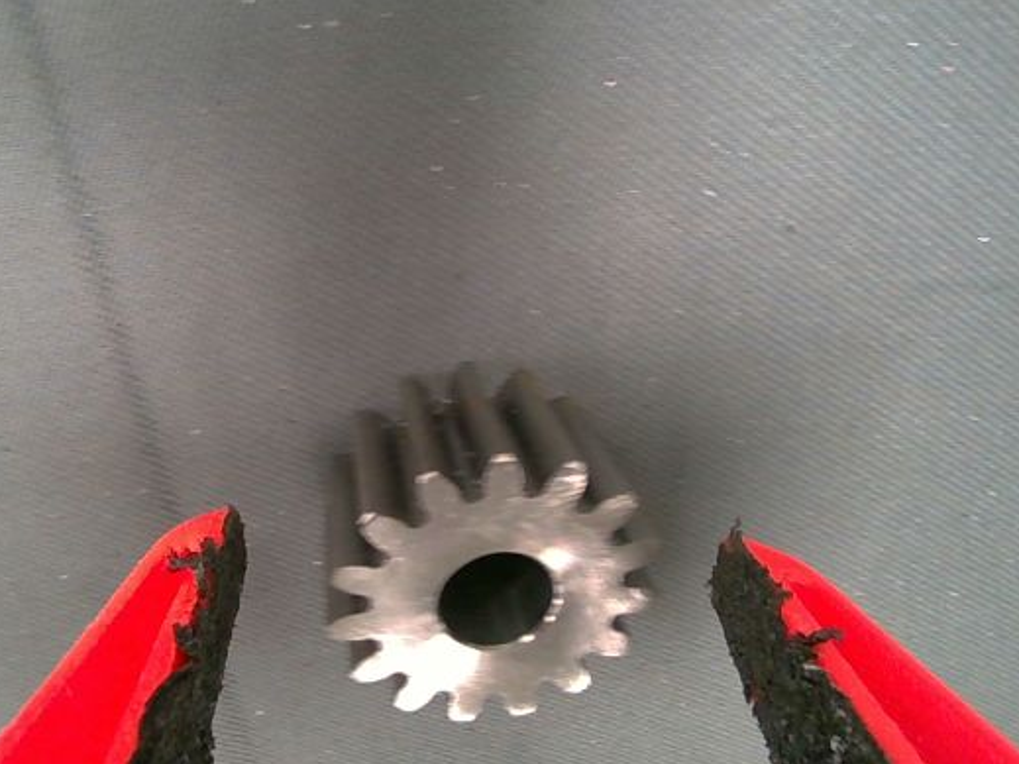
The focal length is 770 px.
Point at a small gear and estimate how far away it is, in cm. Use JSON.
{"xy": [495, 505], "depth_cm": 8.6}
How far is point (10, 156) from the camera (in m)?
0.090
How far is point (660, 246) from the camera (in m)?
0.106
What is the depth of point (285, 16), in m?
0.087
